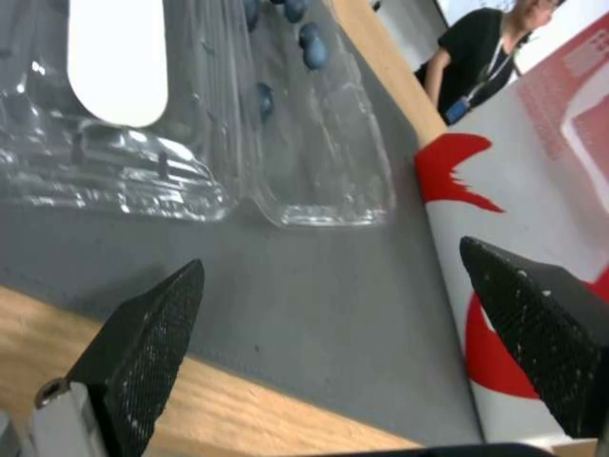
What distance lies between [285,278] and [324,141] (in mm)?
121

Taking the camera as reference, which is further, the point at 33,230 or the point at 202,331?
the point at 202,331

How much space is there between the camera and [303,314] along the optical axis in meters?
0.177

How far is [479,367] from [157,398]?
0.328 meters

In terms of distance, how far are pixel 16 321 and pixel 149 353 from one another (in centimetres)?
4.5

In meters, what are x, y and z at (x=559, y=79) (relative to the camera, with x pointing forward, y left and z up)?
(0.330, -0.277, 0.125)

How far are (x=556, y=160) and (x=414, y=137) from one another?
225mm

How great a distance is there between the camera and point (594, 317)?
0.072 meters

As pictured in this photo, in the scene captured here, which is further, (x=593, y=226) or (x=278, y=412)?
(x=593, y=226)

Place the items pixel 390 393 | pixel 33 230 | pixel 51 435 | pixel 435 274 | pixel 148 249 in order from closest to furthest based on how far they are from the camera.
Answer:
pixel 51 435, pixel 33 230, pixel 148 249, pixel 390 393, pixel 435 274

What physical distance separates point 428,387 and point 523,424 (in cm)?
10.5

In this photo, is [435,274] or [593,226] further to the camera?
[435,274]

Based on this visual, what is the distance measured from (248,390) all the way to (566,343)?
0.112m

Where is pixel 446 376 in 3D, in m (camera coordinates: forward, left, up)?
(0.285, -0.133, -0.099)

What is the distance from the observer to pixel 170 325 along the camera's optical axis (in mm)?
92

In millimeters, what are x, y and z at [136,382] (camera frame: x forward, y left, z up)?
(74, 40, -27)

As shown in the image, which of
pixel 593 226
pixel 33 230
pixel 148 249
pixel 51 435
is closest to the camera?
pixel 51 435

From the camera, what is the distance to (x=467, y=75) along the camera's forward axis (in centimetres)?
172.4

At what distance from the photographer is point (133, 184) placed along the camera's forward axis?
129 mm

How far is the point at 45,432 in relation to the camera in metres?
0.057

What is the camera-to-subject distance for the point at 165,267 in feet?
0.417

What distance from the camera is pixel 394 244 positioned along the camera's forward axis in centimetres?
30.2

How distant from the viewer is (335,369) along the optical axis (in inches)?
7.07
